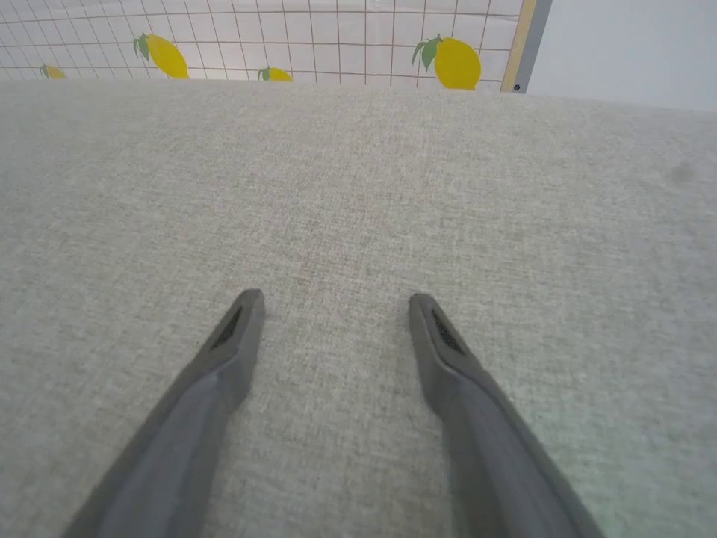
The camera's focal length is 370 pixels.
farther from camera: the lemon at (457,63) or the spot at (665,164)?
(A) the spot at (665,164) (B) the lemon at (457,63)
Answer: B
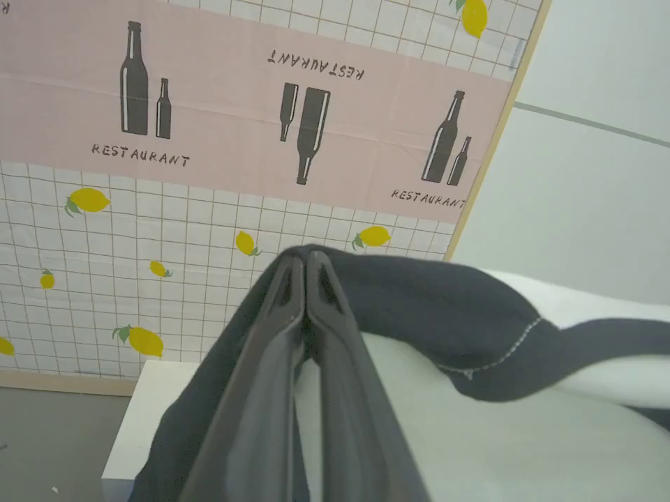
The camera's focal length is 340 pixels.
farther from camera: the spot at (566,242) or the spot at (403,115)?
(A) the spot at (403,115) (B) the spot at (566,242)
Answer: B
